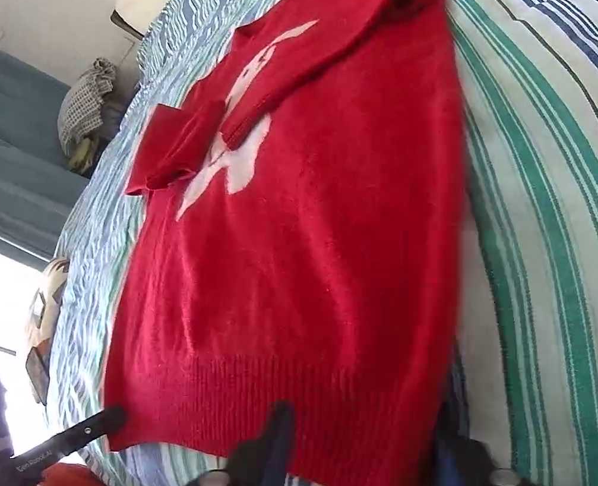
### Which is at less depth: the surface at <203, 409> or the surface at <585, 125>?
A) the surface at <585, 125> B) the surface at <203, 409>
A

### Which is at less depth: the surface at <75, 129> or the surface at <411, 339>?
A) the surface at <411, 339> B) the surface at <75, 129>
A

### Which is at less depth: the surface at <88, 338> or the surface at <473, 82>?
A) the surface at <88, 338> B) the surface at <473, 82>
B

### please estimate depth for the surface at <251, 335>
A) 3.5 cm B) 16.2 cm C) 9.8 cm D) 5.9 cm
B

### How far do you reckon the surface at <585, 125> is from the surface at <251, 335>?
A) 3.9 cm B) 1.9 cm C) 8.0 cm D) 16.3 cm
D

